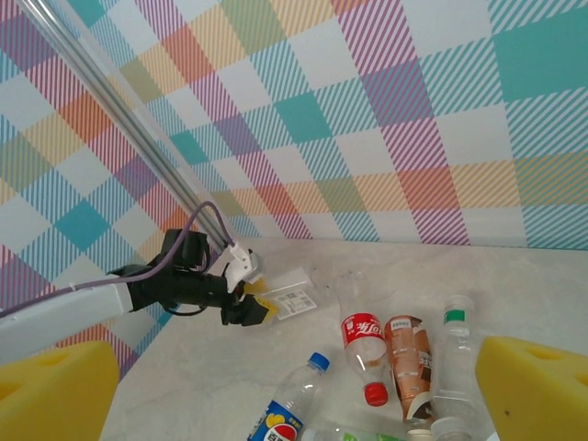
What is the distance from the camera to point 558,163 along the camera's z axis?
477 mm

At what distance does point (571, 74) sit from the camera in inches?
15.91

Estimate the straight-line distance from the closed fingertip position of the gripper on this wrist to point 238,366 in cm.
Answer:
63.8

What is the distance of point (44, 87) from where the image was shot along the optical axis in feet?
2.466

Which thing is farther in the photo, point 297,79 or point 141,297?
point 297,79

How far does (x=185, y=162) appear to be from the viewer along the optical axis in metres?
0.910

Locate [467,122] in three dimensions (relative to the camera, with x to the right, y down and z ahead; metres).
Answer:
(0.247, -0.138, 0.498)

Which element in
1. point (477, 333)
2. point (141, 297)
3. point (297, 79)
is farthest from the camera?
point (297, 79)

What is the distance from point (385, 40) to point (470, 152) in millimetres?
203

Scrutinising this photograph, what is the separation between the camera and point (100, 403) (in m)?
0.087

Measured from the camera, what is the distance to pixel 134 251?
897mm

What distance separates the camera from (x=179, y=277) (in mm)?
575

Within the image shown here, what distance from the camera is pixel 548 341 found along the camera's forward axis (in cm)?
46.3

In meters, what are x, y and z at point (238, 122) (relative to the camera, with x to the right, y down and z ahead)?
(-0.102, -0.197, 0.718)

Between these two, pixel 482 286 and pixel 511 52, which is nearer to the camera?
pixel 511 52

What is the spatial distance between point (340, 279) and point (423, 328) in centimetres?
20.0

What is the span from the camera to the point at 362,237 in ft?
2.555

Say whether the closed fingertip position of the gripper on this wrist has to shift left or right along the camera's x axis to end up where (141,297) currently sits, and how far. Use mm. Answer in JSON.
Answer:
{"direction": "left", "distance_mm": 221}

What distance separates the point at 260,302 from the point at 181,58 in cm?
47.5

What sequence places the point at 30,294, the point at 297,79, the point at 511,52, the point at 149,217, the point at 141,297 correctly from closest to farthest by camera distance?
1. the point at 511,52
2. the point at 141,297
3. the point at 297,79
4. the point at 30,294
5. the point at 149,217

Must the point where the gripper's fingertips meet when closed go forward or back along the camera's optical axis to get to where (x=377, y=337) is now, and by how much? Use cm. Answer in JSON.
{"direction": "forward", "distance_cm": 43.4}

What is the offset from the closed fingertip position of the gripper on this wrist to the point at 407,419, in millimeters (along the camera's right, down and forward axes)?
(143, 208, 347)

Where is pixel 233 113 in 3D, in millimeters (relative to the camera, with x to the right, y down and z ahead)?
(-110, -213, 708)

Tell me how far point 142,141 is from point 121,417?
2.033 ft

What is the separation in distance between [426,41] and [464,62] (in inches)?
2.09

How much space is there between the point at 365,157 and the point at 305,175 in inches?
5.70

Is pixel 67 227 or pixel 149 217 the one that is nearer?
pixel 67 227
